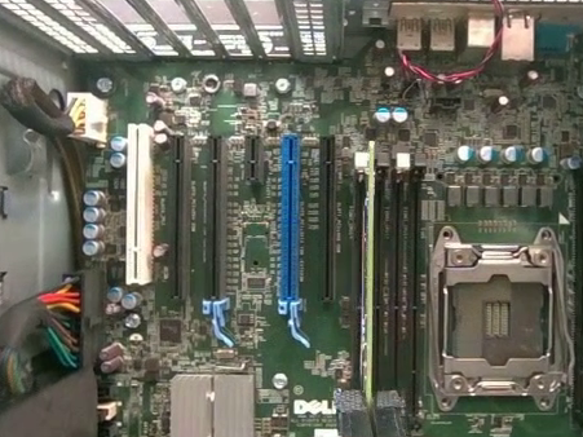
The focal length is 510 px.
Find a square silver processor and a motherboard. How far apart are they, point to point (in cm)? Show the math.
Square silver processor: at (500, 339), depth ≈ 28.5 cm
Motherboard: at (308, 233), depth ≈ 28.7 cm
Offset across the image ≈ 12.3 cm
Depth offset = 28.7 − 28.5 = 0.2 cm
Total distance = √(offset across the image² + depth offset²) = √(12.3² + 0.2²) = 12.3 cm
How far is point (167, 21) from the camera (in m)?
0.23
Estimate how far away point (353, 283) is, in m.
0.29
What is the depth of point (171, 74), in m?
0.29
